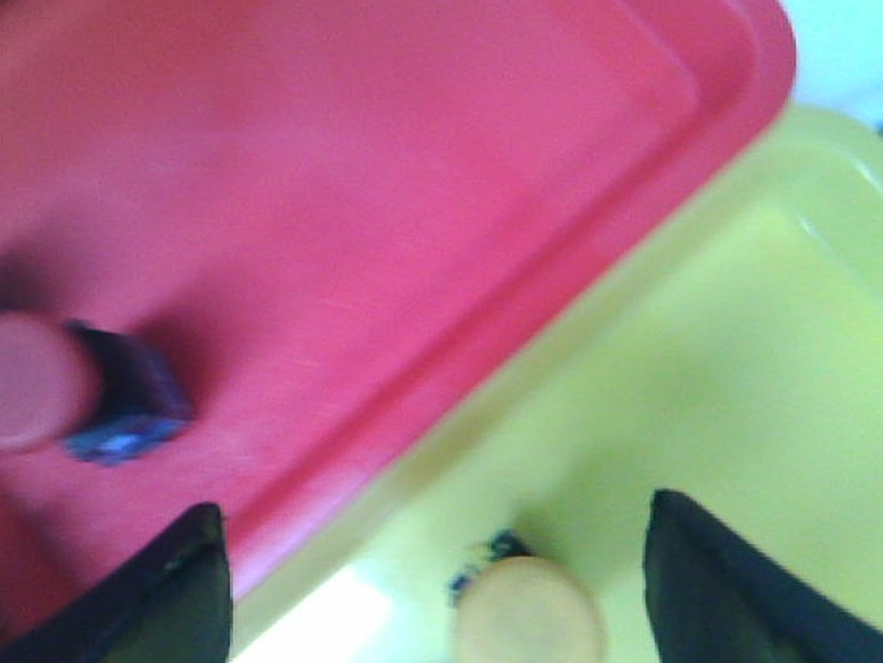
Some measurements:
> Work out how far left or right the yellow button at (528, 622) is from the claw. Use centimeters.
I'd say 2.0 centimeters right.
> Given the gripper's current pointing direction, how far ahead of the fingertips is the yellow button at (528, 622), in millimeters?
Estimated 56 millimeters.
